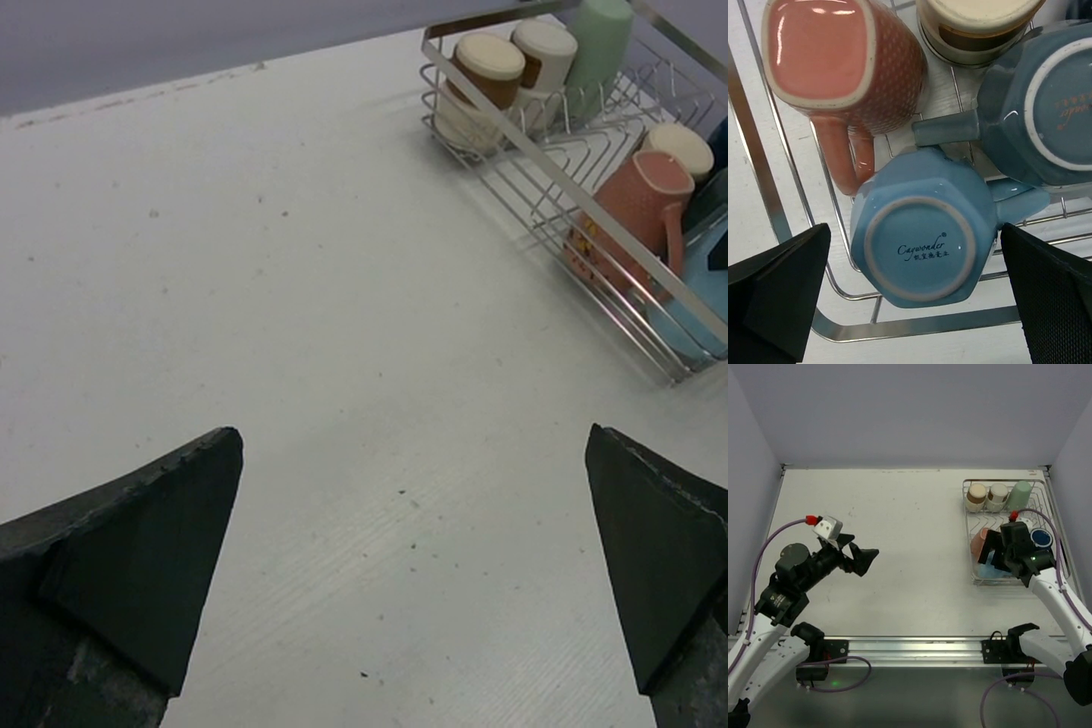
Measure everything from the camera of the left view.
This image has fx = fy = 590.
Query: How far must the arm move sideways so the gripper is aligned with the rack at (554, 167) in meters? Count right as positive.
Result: 0.103
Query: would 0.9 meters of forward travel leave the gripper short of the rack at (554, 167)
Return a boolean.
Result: false
